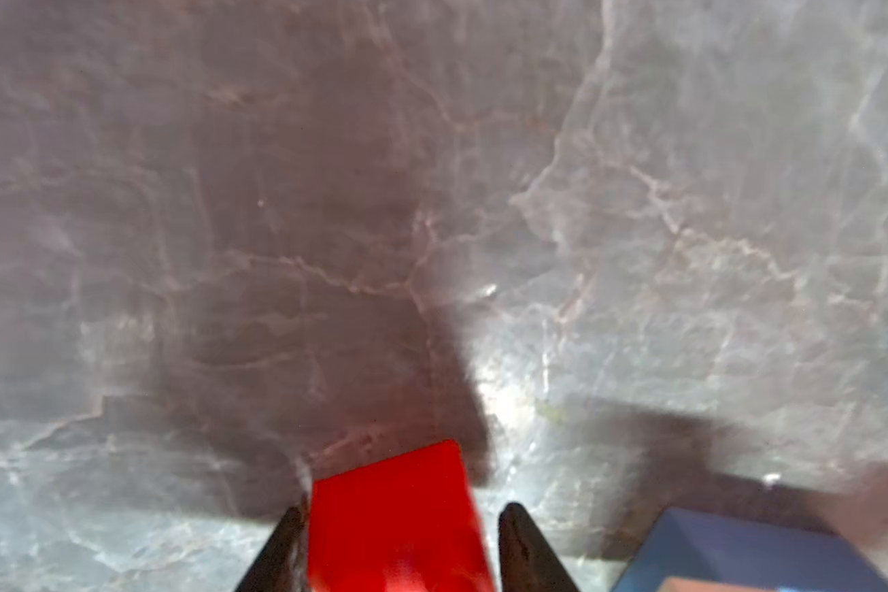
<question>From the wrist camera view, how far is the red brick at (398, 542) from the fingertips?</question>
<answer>1.2 centimetres</answer>
